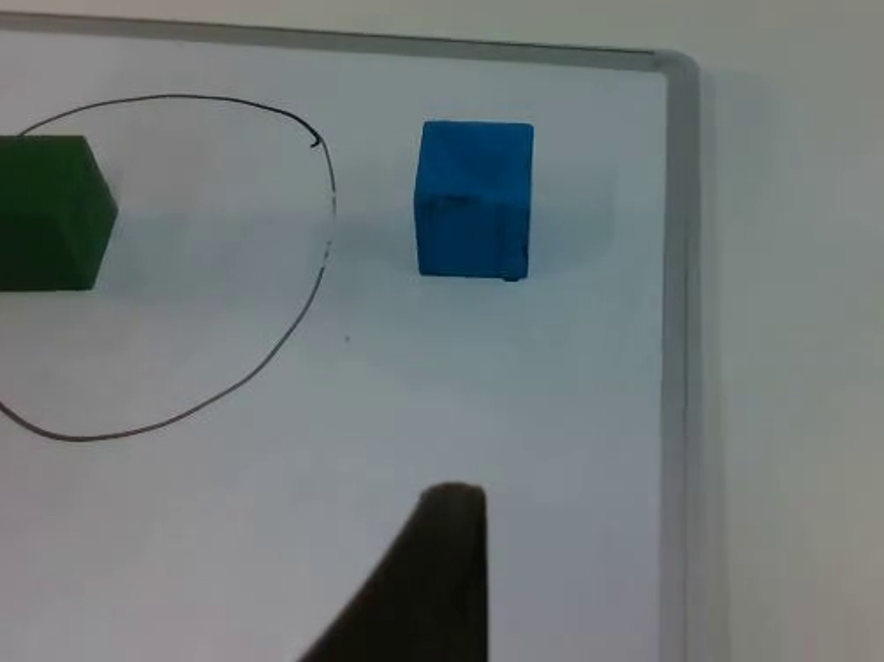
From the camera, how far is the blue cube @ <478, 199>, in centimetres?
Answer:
45 centimetres
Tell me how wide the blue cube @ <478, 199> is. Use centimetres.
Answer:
5 centimetres
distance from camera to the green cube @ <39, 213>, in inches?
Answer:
17 inches
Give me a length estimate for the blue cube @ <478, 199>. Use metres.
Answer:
0.07 metres
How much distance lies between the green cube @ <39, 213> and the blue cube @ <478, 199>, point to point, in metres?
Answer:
0.18 metres
